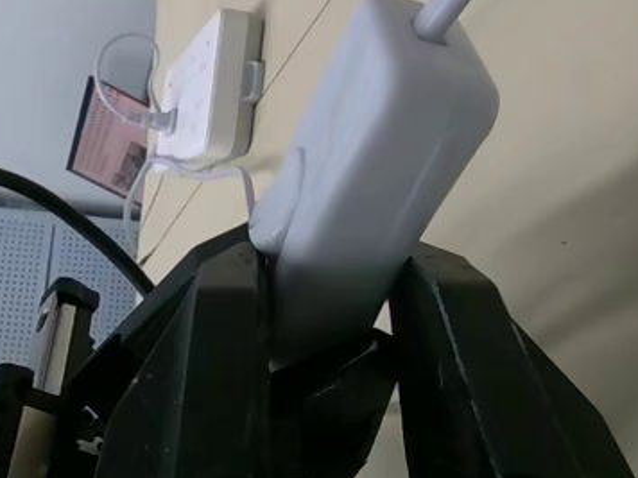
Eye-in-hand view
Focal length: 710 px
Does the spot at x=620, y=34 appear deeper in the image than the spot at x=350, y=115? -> yes
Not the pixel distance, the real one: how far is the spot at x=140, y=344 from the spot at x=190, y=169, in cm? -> 32.9 centimetres
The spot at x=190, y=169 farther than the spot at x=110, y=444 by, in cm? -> 39.8 centimetres
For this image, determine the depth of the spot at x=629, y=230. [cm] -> 15.0 centimetres
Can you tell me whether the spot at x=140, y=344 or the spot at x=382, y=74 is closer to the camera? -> the spot at x=382, y=74
